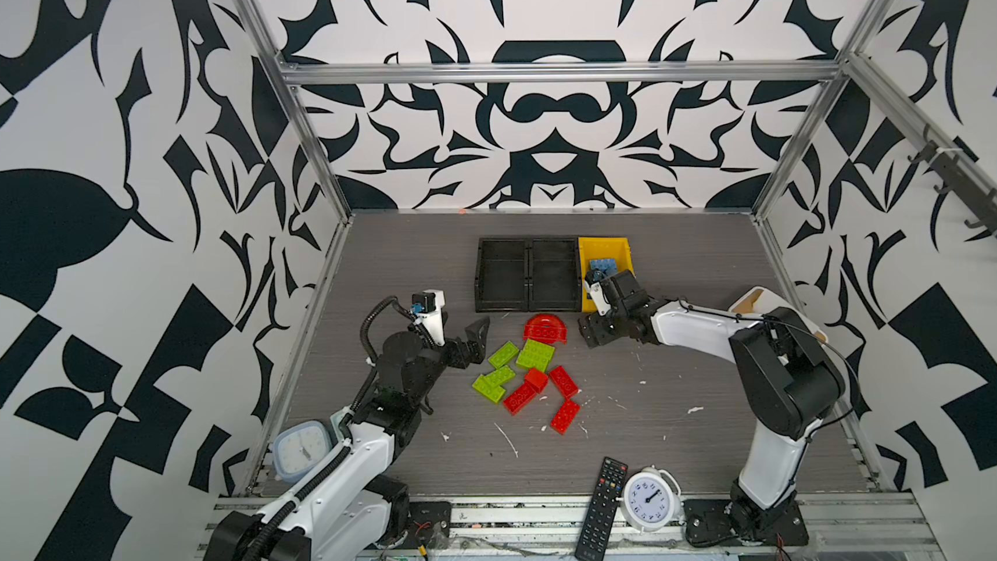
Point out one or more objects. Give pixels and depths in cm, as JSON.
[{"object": "green square lego plate", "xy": [534, 355], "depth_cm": 94.8}, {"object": "black remote control", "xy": [613, 474], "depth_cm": 80.1}, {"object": "green small lego brick", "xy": [509, 350], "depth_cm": 96.9}, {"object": "red lego pair", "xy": [535, 381], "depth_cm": 90.4}, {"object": "green L-shaped lego", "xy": [492, 385], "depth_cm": 89.1}, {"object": "white alarm clock", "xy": [652, 501], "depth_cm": 75.5}]
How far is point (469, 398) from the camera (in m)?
0.902
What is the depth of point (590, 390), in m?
0.915
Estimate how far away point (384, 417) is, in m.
0.623
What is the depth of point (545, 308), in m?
1.006
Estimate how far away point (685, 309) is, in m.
0.672
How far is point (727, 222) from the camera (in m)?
1.257
